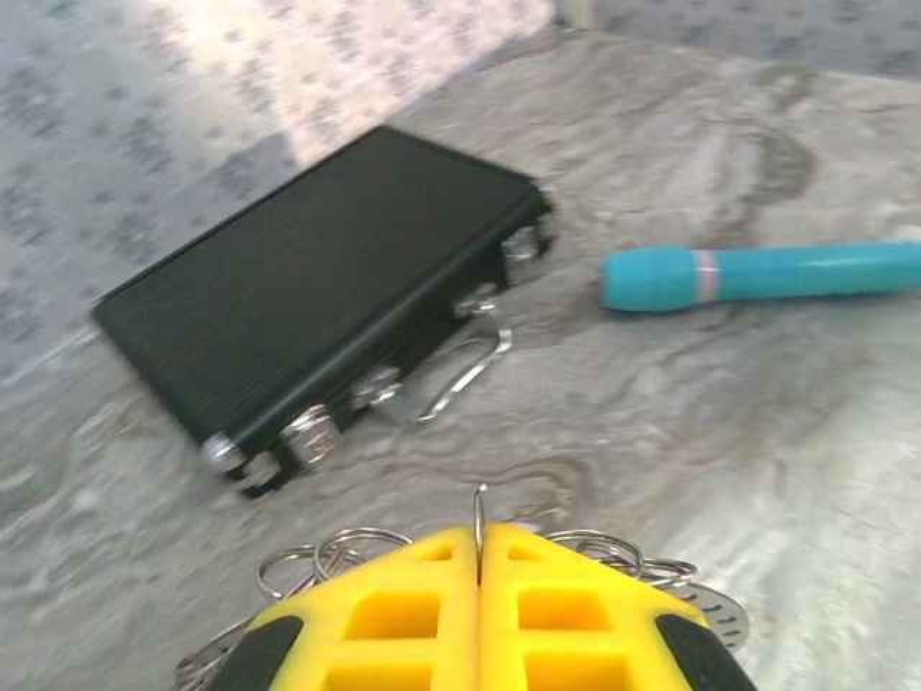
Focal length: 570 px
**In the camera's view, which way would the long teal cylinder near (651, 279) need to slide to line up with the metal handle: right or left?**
left

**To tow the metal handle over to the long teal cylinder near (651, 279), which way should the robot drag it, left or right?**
right

